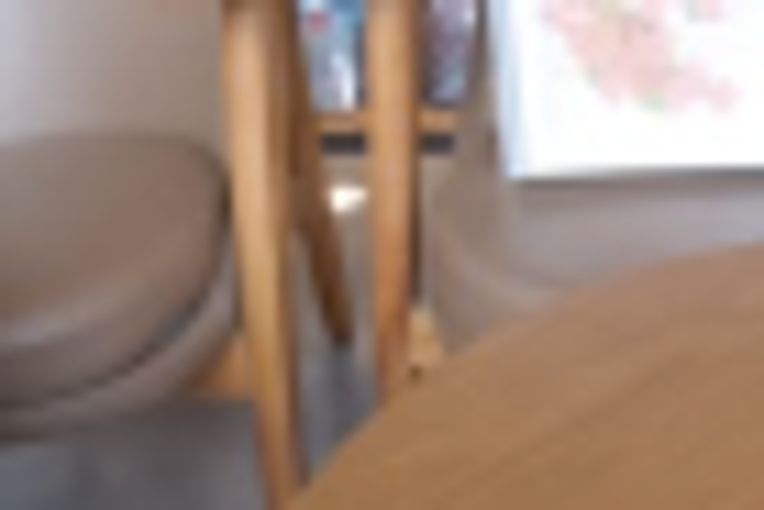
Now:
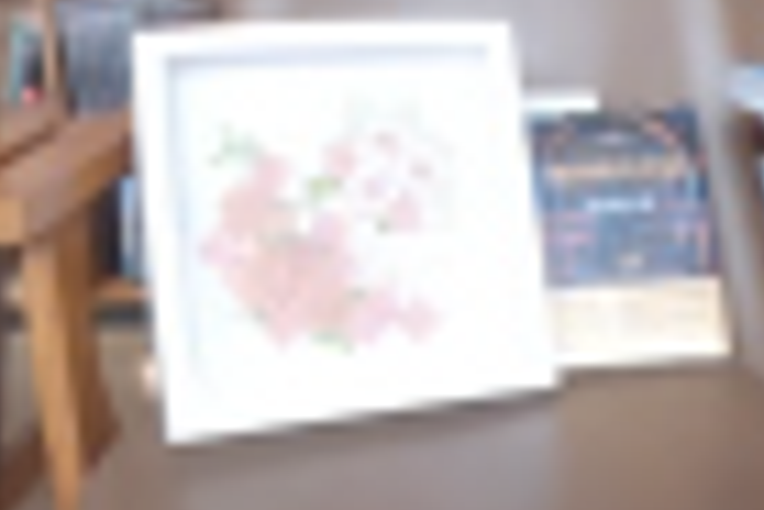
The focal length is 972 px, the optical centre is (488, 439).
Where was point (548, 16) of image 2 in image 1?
out of view
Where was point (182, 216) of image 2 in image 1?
out of view
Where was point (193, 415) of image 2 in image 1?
[539, 153]
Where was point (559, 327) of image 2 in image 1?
out of view
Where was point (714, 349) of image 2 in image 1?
out of view
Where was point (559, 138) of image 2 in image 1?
out of view
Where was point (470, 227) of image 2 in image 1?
out of view
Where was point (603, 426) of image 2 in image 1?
out of view
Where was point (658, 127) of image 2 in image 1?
out of view
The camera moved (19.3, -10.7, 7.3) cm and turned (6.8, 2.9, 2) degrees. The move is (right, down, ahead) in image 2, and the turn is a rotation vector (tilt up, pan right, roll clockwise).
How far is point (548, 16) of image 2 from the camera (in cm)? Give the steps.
Same point in image 1: out of view, so can't triangulate
Depth by eye ≈ 79.4 cm
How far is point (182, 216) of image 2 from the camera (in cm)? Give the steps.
Same point in image 1: out of view, so can't triangulate
Depth by eye ≈ 63.4 cm
